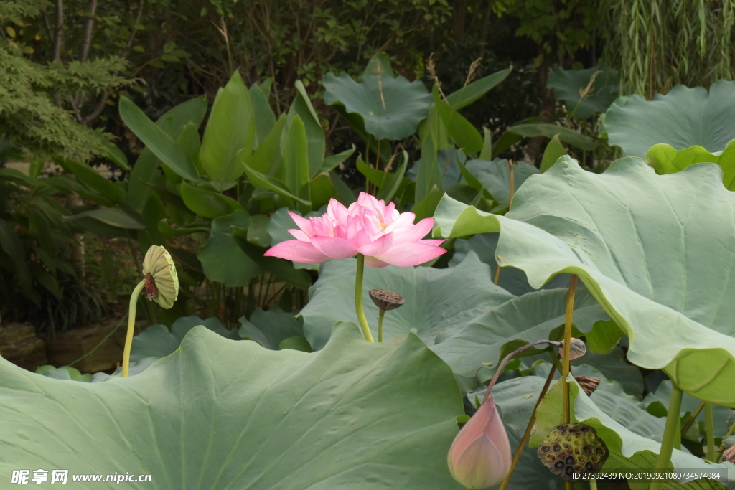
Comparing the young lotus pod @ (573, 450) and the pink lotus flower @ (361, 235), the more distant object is the pink lotus flower.
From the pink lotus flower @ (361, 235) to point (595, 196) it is 31.8 centimeters.
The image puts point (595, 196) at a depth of 109.4 centimeters.
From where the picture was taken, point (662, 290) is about 103.8 centimeters away.
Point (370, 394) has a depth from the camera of 100.8 centimeters.
